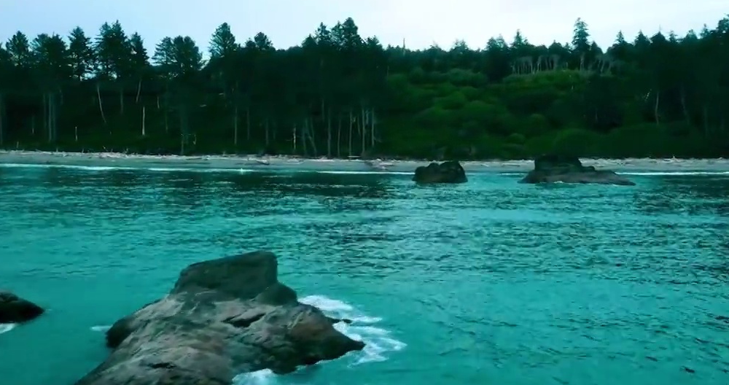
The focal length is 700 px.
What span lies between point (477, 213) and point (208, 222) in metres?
19.4

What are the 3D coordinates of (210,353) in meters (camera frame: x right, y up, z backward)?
(-3.71, -3.87, -16.97)

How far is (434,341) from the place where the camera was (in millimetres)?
20402

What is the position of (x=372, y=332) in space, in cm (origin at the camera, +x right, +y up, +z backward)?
(26, -426, -2123)

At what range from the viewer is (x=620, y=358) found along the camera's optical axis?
1872cm

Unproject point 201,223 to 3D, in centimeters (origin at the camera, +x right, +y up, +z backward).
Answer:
(-1038, -198, -4481)

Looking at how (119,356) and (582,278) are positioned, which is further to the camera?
(582,278)

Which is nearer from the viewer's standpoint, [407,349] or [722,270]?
[407,349]

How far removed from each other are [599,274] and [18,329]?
22142 millimetres

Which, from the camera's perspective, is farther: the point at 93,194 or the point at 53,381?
the point at 93,194

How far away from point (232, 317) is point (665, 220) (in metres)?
36.7

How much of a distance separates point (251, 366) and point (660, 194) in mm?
56819

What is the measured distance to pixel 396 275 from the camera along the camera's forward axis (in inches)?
1155

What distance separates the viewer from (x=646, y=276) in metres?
29.2

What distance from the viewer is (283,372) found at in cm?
1742

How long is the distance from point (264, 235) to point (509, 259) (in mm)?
14523

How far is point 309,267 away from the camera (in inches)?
1236

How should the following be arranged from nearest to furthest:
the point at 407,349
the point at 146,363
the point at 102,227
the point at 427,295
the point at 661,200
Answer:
the point at 146,363, the point at 407,349, the point at 427,295, the point at 102,227, the point at 661,200

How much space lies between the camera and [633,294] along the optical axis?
26.0m

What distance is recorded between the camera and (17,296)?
23.4 meters

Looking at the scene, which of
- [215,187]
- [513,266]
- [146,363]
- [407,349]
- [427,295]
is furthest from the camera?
[215,187]

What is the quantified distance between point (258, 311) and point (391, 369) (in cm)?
401

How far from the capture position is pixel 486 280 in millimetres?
28500
